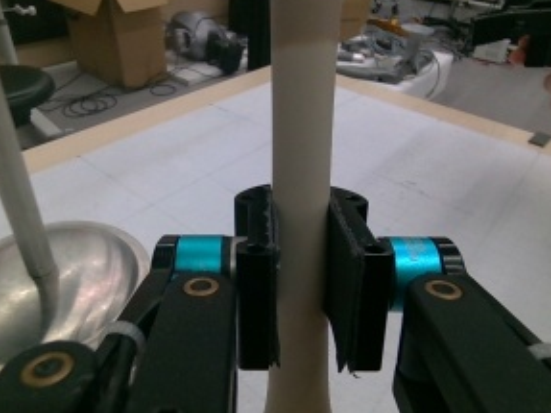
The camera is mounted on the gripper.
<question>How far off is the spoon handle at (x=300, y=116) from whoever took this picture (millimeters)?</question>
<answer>82 millimeters</answer>
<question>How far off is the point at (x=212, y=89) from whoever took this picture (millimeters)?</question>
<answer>637 millimeters</answer>
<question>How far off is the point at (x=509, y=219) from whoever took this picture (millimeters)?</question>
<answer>415 millimeters</answer>
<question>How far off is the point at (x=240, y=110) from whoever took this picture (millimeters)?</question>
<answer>582 millimeters</answer>
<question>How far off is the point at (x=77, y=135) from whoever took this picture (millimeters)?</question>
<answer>491 millimeters</answer>
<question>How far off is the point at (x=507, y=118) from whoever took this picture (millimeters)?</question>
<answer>2287 millimeters</answer>
